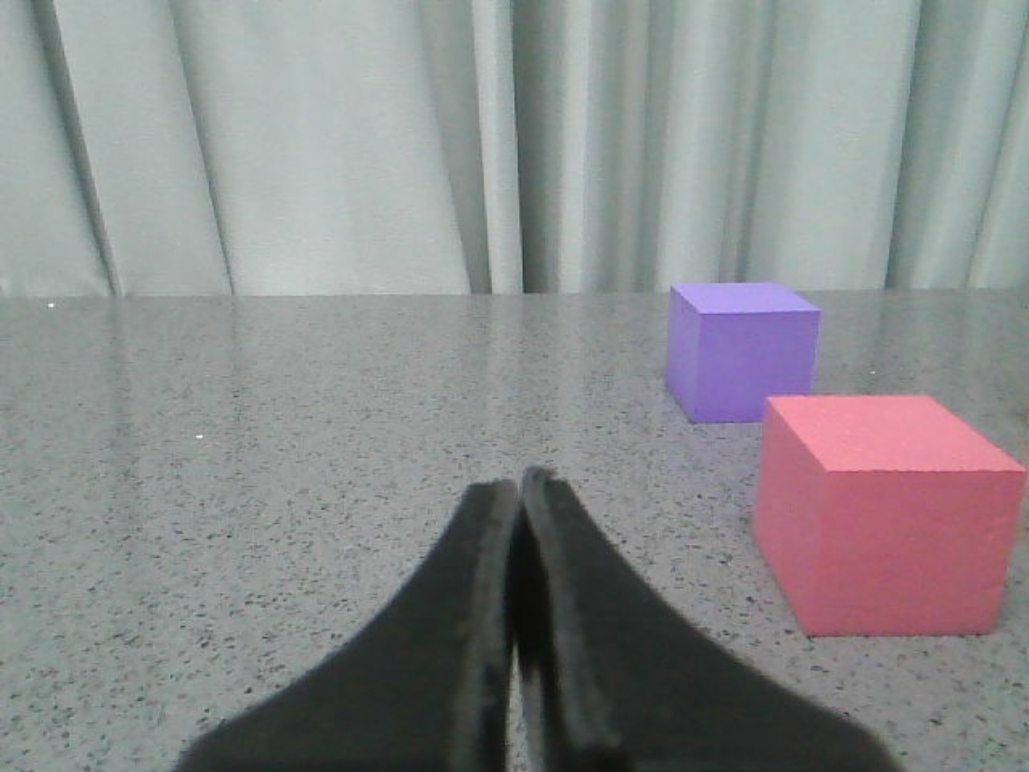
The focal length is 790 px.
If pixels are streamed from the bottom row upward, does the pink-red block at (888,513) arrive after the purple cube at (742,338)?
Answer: no
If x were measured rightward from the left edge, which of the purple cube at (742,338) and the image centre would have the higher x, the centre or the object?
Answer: the object
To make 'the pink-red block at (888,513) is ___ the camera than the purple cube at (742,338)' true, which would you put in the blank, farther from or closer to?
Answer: closer to
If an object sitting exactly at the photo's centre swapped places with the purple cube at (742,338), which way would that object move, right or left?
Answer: right
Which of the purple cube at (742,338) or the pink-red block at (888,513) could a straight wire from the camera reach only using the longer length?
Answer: the purple cube
